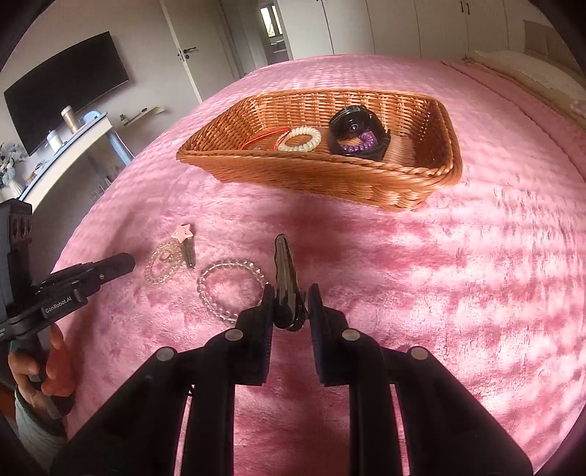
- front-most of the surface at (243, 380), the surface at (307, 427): surface at (243, 380)
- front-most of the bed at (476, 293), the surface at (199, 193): bed at (476, 293)
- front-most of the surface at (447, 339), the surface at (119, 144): surface at (447, 339)
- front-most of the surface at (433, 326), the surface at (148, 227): surface at (433, 326)
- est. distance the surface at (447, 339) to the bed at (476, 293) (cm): 4.4
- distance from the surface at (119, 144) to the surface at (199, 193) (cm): 109.5
